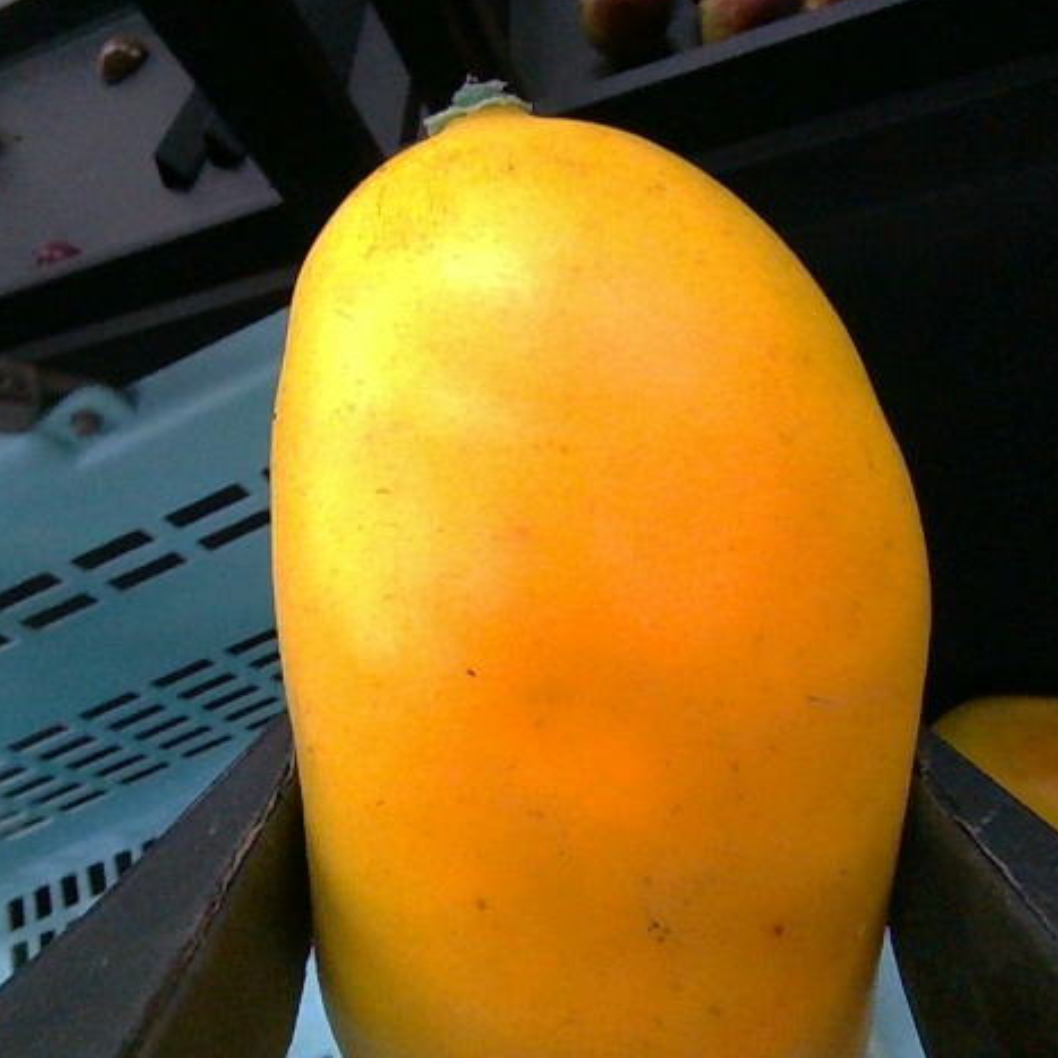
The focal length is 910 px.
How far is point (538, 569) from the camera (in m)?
0.065
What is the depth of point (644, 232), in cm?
7.0
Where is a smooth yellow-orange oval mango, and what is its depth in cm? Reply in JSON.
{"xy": [587, 603], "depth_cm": 6.5}
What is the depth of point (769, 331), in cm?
7.0
